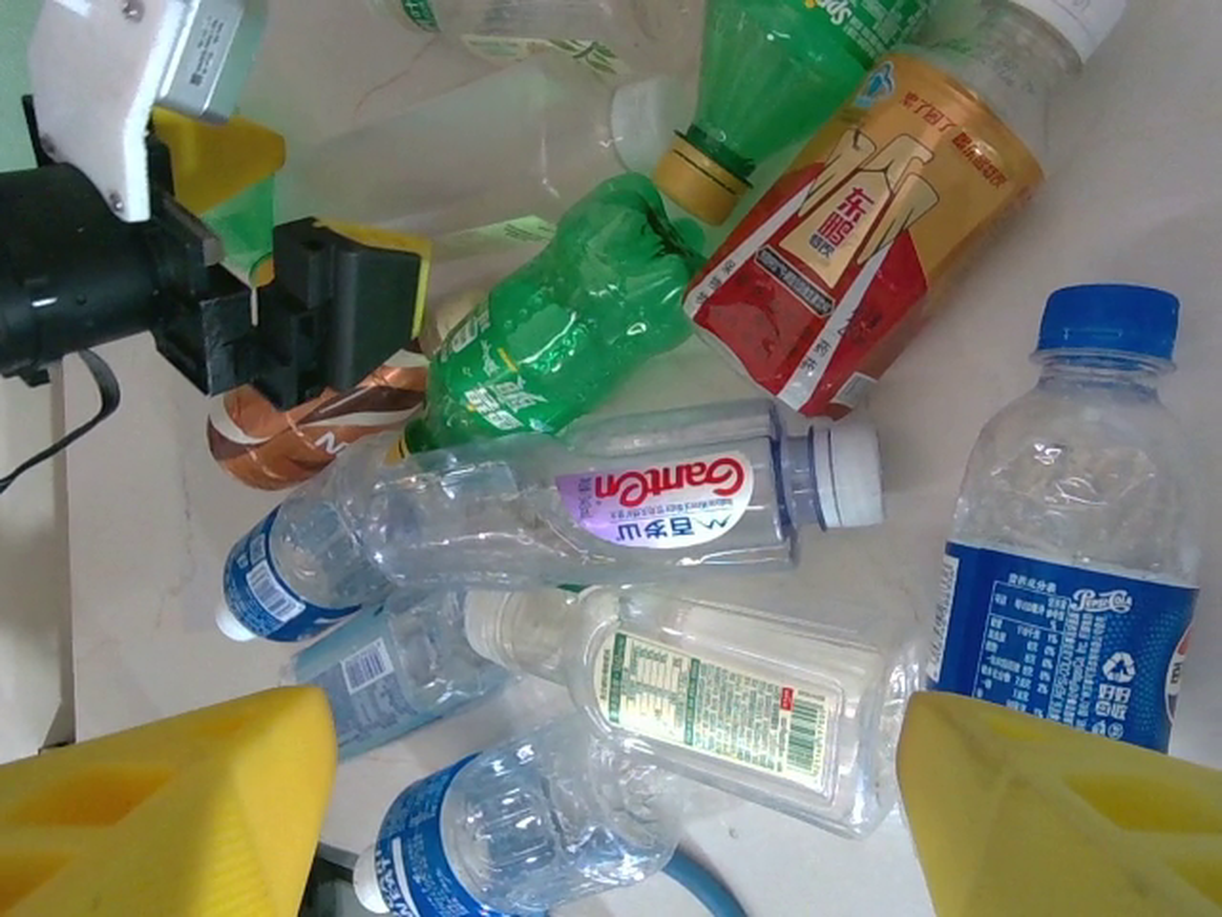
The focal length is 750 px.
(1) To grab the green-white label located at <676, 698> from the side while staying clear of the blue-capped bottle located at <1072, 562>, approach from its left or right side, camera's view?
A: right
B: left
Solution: B
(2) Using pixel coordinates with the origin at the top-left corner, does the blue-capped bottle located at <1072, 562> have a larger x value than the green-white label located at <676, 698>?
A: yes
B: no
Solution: A
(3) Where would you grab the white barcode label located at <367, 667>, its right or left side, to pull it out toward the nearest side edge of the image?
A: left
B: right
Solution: A
